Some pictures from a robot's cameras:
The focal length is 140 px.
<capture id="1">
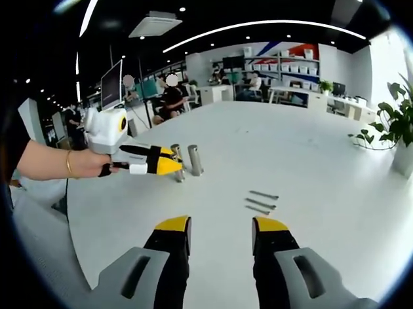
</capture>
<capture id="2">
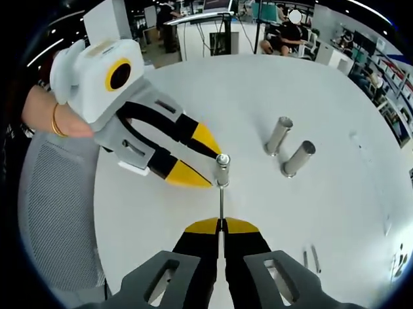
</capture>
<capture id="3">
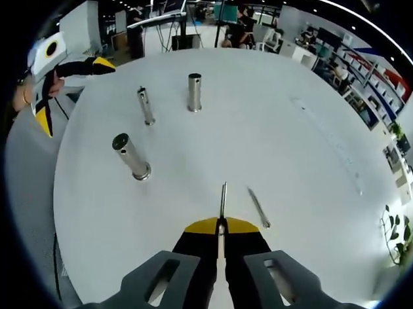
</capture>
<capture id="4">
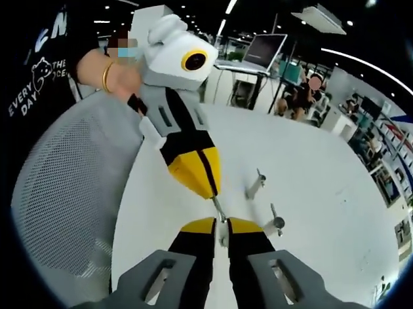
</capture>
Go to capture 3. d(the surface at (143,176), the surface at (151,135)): 69 mm
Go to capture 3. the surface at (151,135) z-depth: 198 mm
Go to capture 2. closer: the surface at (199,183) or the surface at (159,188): the surface at (199,183)
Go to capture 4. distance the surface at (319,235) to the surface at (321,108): 3608 mm
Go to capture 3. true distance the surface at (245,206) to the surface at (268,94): 266 mm
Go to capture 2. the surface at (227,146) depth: 209 mm
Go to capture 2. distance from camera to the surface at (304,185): 163 mm
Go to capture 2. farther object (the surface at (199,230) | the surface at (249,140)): the surface at (249,140)
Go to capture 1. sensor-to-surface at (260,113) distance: 653 mm
